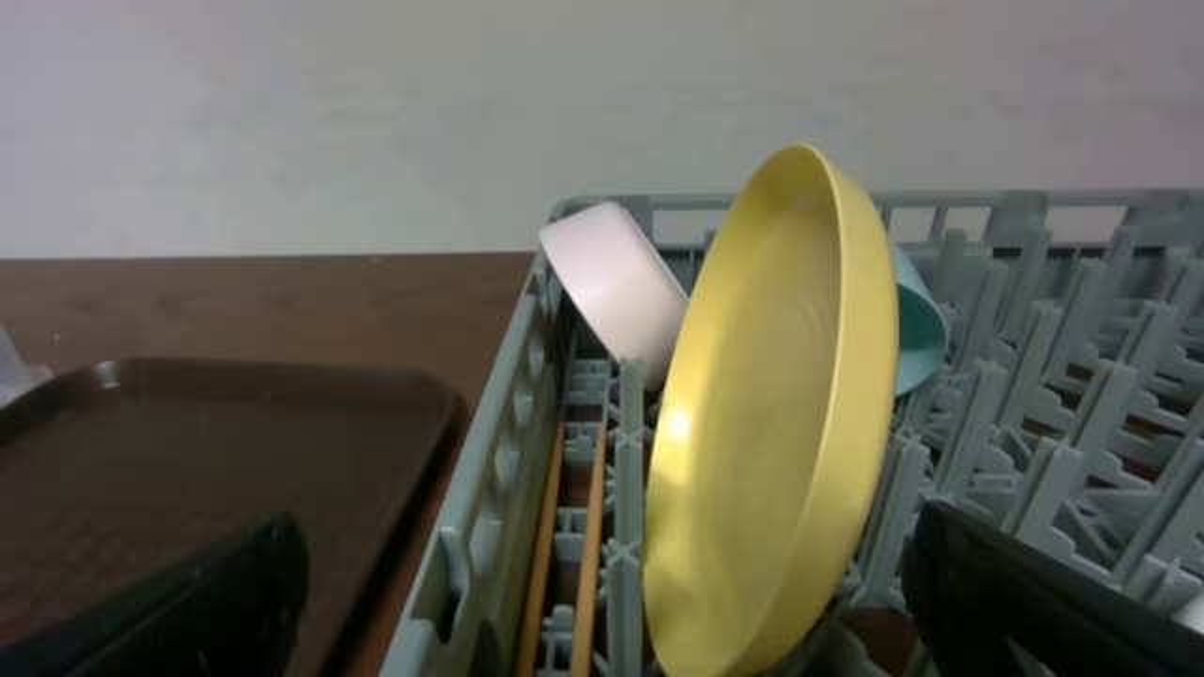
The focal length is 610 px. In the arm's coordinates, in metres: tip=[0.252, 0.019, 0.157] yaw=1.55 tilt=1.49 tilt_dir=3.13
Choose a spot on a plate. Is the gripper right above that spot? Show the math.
Plate: at (779, 388)
Where the gripper would land: below the picture
Offset right in the picture ~ 0.067 m
Offset up in the picture ~ 0.135 m
Picture right, in the arm's axes = (cos(yaw), sin(yaw)) = (cos(1.55), sin(1.55)) = (0.021, 1.000)
Picture up, in the arm's axes = (-sin(yaw), cos(yaw)) = (-1.000, 0.021)
Move = offset right * picture right + offset up * picture up = 0.067 * (0.021, 1.000) + 0.135 * (-1.000, 0.021) = (-0.134, 0.070) m
New position = tip + move = (0.252, 0.019) + (-0.134, 0.070) = (0.118, 0.089) m
Distance to move = sqrt((-0.134)**2 + 0.070**2) = 0.151 m
Lined up (within 0.02 m)? 0.151 >= 0.02, so no
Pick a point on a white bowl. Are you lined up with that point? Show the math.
White bowl: at (625, 290)
Where the gripper would land: below the picture
Offset right in the picture ~ 0.009 m
Offset up in the picture ~ 0.214 m
Picture right, in the arm's axes = (cos(yaw), sin(yaw)) = (cos(1.55), sin(1.55)) = (0.021, 1.000)
Picture up, in the arm's axes = (-sin(yaw), cos(yaw)) = (-1.000, 0.021)
Move = offset right * picture right + offset up * picture up = 0.009 * (0.021, 1.000) + 0.214 * (-1.000, 0.021) = (-0.214, 0.013) m
New position = tip + move = (0.252, 0.019) + (-0.214, 0.013) = (0.038, 0.032) m
Distance to move = sqrt((-0.214)**2 + 0.013**2) = 0.214 m
Lined up (within 0.02 m)? 0.214 >= 0.02, so no
